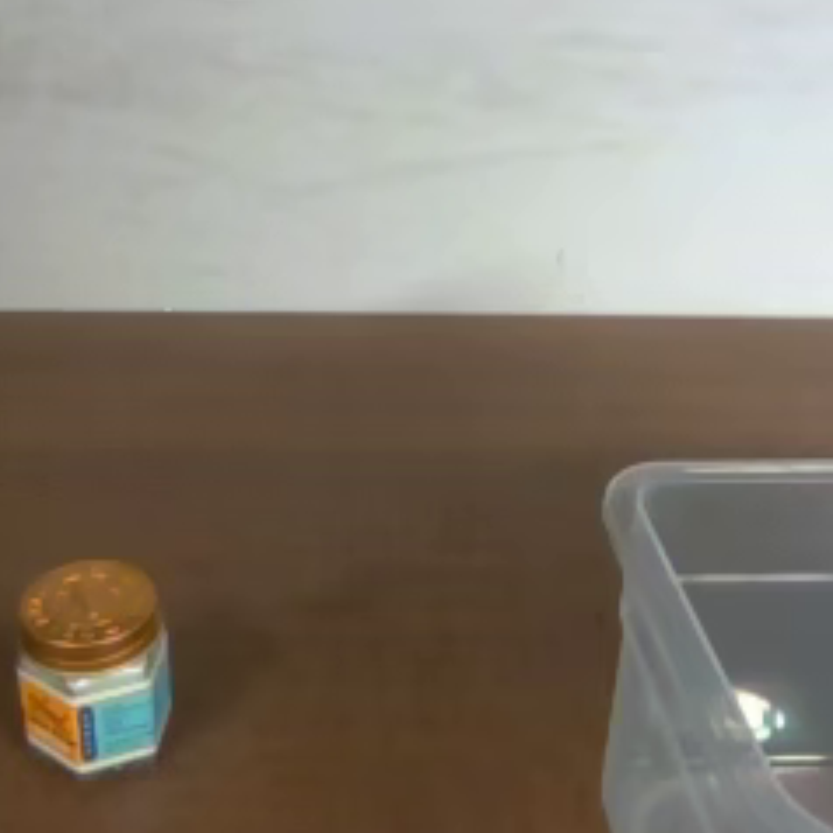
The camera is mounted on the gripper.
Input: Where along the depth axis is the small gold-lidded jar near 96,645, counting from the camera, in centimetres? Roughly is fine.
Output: 32 cm, roughly.
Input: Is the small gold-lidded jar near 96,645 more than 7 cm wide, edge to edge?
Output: nope
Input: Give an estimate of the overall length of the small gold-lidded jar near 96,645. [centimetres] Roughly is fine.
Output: 6 cm.
